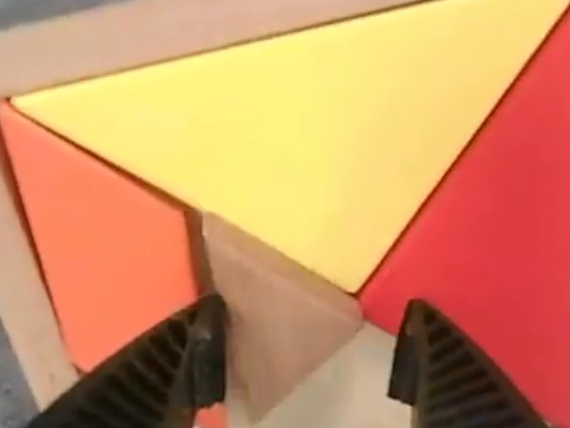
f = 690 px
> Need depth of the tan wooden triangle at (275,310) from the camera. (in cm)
12.9 cm
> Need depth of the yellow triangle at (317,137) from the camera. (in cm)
12.2 cm
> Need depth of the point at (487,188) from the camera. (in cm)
13.1 cm
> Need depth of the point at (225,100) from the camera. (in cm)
11.6 cm
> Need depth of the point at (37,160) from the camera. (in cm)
11.3 cm
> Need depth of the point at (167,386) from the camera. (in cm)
10.2 cm
